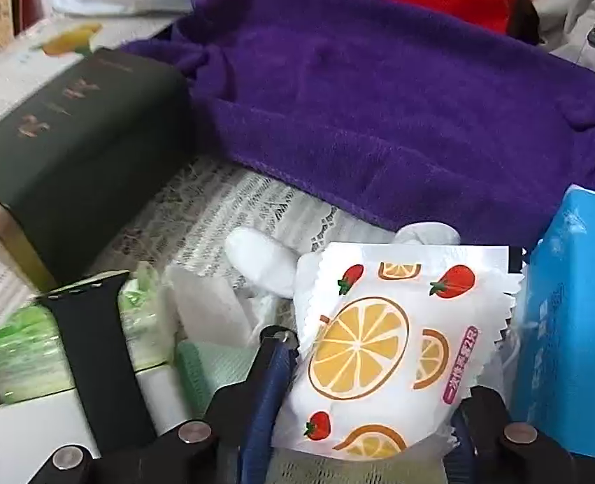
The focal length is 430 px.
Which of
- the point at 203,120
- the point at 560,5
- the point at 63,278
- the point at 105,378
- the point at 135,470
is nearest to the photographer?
the point at 135,470

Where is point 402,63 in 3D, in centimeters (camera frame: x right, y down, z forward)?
(8.0, -14.2, 31.5)

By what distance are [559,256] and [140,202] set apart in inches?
7.94

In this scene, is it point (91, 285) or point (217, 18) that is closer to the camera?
point (91, 285)

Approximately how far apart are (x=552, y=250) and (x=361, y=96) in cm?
17.0

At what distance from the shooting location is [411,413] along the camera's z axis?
0.09m

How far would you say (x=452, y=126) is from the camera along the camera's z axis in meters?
0.26

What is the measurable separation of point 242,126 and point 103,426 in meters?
0.16

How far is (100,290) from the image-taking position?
117 mm

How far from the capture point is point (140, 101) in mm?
186

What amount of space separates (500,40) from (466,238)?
0.21 meters

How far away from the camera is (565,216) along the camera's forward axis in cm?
15.8

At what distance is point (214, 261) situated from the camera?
20.5 centimetres

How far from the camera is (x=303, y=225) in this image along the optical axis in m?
0.22

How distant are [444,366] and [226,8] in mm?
344

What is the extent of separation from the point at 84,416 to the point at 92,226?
0.10 meters

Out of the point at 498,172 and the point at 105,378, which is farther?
the point at 498,172

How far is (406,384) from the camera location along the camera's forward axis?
9.4cm

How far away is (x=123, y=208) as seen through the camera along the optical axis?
205 mm

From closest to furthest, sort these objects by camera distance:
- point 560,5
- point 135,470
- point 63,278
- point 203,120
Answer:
1. point 135,470
2. point 63,278
3. point 203,120
4. point 560,5

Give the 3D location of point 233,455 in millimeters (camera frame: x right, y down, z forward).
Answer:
(-13, 40, 75)

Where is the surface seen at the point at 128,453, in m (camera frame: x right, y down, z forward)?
(-0.037, 0.044, 0.079)

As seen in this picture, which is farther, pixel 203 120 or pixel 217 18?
pixel 217 18
